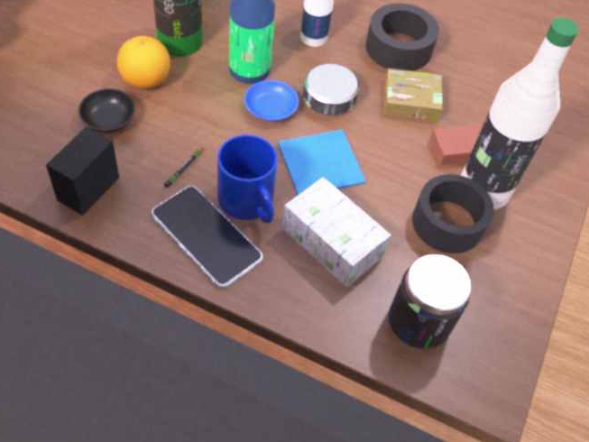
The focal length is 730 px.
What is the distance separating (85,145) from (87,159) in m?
0.024

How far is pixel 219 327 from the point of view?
1.839 meters

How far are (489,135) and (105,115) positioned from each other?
1.830 ft

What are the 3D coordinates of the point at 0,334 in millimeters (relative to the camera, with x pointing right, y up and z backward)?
(-178, -69, -432)

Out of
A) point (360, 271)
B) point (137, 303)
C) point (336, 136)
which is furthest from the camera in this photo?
point (336, 136)

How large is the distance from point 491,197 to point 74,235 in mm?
568

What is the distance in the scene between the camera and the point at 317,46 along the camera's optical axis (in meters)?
1.218

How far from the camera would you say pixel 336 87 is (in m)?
1.118

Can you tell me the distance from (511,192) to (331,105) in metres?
0.292

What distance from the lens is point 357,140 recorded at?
1.107 metres

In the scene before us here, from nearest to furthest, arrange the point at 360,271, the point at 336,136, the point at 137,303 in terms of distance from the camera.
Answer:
the point at 137,303 < the point at 360,271 < the point at 336,136

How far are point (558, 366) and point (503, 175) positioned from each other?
104.7 centimetres

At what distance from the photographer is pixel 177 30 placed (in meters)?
1.132

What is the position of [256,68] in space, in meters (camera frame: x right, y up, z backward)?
(-0.059, 0.239, -1.130)

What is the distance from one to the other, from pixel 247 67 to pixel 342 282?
1.265 feet

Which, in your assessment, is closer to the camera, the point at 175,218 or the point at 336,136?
the point at 175,218

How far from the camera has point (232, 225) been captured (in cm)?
98.9

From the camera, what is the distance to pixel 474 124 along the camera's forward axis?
3.761ft

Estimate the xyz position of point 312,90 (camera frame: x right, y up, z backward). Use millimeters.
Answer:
(27, 199, -1110)

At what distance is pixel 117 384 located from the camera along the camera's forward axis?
401 mm

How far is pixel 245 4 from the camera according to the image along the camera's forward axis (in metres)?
1.042

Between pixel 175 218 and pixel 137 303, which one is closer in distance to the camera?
pixel 137 303
